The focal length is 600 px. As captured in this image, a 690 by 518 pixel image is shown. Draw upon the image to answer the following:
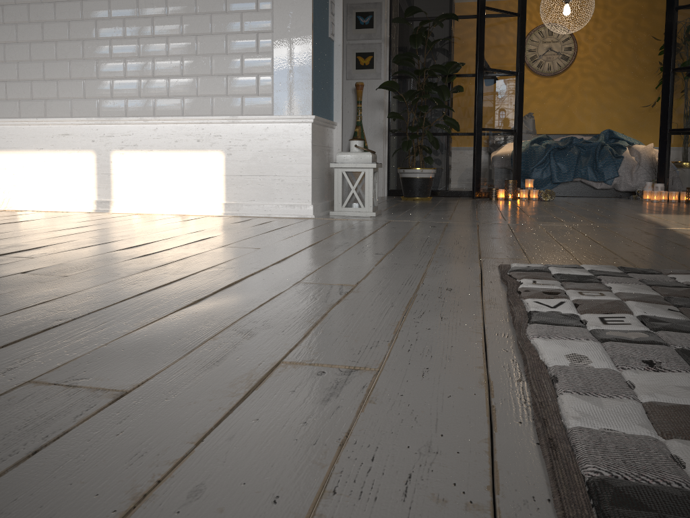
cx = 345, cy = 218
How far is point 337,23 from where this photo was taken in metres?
3.95

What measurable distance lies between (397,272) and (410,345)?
2.34ft

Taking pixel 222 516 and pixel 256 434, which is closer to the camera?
pixel 222 516

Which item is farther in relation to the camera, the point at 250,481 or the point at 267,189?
the point at 267,189

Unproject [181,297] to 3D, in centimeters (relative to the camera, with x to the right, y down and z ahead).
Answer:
(-38, 18, 138)

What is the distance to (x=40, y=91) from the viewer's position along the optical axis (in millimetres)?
3800

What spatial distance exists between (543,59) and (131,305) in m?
8.02

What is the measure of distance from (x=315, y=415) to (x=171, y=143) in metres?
3.19

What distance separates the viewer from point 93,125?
148 inches

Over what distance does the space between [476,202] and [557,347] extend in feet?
14.5

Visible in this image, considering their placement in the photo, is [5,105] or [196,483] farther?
[5,105]

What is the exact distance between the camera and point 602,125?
323 inches

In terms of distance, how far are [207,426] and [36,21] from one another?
152 inches

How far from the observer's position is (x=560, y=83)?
27.1 ft

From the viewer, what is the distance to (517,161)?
19.3ft

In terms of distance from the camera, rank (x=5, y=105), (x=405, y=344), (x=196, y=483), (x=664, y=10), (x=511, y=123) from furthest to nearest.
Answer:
1. (x=664, y=10)
2. (x=511, y=123)
3. (x=5, y=105)
4. (x=405, y=344)
5. (x=196, y=483)

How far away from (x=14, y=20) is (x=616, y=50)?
7.27 metres

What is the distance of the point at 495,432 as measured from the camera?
0.69 m

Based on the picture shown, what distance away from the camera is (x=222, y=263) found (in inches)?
73.4

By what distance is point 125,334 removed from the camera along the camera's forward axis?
1078mm

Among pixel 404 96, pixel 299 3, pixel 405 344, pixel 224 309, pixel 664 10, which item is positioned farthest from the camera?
pixel 664 10

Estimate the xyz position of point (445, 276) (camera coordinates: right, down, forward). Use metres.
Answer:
(0.28, 0.16, 1.67)

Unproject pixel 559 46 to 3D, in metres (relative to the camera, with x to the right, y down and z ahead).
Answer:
(2.95, -2.36, 8.19)
